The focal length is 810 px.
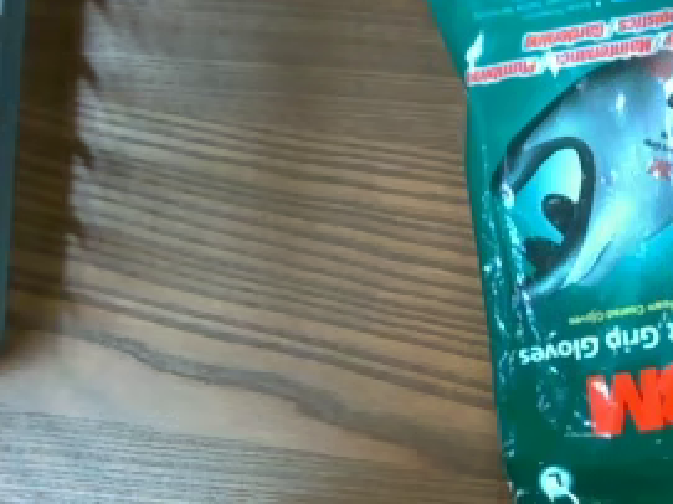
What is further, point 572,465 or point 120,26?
point 120,26

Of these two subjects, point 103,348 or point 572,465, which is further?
point 103,348

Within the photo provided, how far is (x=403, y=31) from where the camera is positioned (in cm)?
38.3

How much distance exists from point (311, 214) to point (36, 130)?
13.7cm

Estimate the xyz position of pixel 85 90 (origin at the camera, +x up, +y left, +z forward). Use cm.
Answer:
(7.5, 11.7, 40.0)

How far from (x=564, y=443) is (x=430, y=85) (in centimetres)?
17.8

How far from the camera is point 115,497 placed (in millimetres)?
398

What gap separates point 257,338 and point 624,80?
20.4cm

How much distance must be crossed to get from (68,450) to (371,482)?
5.83 inches

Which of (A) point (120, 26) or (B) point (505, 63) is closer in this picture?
(B) point (505, 63)

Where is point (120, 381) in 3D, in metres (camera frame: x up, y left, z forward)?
(-0.063, 0.103, 0.398)

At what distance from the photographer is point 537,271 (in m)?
0.356

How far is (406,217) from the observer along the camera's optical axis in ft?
1.254

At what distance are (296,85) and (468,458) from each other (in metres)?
0.195

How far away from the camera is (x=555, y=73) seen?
34.1cm

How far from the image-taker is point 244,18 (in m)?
0.391

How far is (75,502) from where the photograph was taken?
15.78 inches

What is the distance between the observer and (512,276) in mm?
359

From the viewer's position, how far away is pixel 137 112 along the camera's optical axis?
397 mm

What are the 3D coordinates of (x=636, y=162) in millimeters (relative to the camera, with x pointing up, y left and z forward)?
(39, -131, 342)
